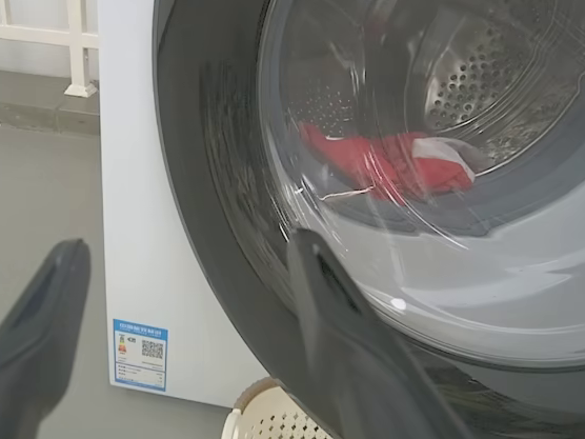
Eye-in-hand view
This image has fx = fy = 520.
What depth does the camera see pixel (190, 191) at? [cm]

The camera is 42.5cm from pixel (190, 191).

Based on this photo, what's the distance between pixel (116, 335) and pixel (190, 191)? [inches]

That's roughly 9.0in.

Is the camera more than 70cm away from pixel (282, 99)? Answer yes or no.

No.

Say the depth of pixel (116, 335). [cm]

Depth: 55.9cm.

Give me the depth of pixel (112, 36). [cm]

38.7cm from the camera.

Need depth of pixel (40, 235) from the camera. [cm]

That's 79.2cm.

